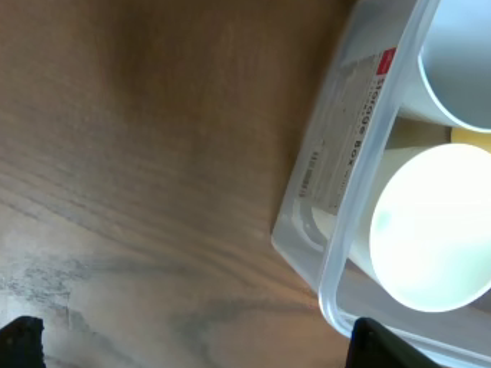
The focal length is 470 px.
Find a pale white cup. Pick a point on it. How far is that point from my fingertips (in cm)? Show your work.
Where the fingertips would meet: at (183, 344), depth ≈ 9.5 cm
Pale white cup: at (438, 227), depth ≈ 21.3 cm
Forward = object depth - fingertip depth = 21.3 - 9.5 = 11.8 cm
Right of the fingertips ≈ 11.6 cm
Down from the fingertips ≈ -1.2 cm
Total distance = √(forward² + right² + down²) = √(11.8² + 11.6² + (-1.2)²) = 16.6 cm
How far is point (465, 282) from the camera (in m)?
0.215
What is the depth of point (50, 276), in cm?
26.7
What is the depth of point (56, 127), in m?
0.258
